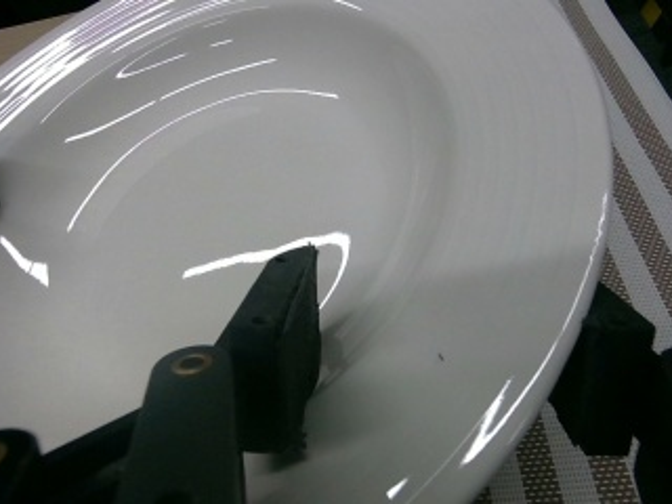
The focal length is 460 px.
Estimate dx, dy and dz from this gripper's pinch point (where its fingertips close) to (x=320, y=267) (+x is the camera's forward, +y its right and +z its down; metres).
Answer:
(-0.002, -0.023, -0.003)

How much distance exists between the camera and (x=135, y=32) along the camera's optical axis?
0.587 ft

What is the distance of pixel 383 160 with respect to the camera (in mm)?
116

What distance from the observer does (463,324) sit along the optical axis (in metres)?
0.071

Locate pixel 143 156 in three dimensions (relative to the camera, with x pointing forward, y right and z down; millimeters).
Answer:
(173, -70, -35)

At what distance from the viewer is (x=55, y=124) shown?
0.175 metres

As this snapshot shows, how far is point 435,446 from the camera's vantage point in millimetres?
64

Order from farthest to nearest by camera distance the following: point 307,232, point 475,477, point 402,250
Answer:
point 307,232 > point 402,250 > point 475,477

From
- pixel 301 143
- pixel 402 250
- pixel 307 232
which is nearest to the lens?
pixel 402 250

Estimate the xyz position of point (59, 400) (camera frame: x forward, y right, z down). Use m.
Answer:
(0.116, -0.066, 0.036)

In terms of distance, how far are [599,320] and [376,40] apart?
96 millimetres

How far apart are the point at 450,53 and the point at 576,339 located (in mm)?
67

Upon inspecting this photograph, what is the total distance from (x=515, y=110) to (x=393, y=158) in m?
0.035

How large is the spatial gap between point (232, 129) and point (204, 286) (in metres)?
0.064

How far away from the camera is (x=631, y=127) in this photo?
21.7 cm

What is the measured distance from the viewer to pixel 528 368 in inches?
2.50

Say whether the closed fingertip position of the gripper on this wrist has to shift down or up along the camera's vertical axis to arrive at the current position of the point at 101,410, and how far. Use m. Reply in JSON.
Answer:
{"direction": "down", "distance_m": 0.031}

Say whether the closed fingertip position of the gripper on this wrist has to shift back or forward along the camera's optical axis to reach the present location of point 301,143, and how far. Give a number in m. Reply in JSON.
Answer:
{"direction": "forward", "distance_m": 0.032}

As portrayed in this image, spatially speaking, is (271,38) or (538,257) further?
(271,38)

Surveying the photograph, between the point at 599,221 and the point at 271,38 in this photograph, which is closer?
the point at 599,221

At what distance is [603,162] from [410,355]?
4.5 centimetres

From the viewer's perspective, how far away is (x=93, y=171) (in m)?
0.173

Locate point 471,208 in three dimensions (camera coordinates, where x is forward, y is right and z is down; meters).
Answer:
(0.080, 0.024, -0.008)

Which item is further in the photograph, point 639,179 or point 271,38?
point 639,179

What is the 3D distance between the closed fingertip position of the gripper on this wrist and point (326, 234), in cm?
2.4

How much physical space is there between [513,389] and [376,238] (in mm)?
49

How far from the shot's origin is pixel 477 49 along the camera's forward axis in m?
0.095
